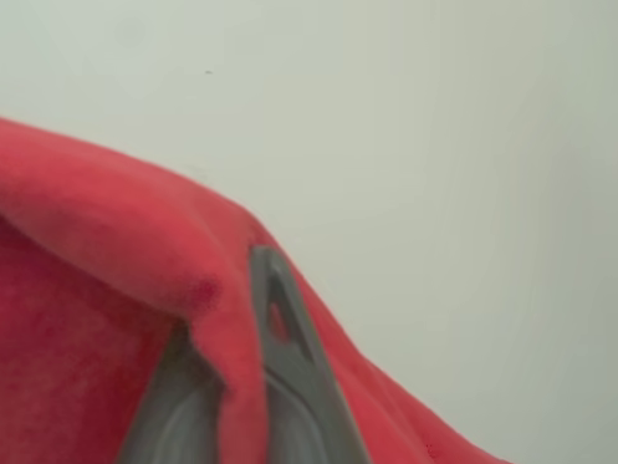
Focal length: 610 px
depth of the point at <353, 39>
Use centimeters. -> ~60.8 cm
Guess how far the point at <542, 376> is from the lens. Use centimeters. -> ~66.5 cm
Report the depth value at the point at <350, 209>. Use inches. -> ~23.1 in
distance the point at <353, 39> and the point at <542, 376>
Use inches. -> ~16.0 in
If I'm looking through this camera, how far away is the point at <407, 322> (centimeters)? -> ~60.3 cm
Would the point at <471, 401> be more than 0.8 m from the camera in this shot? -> no
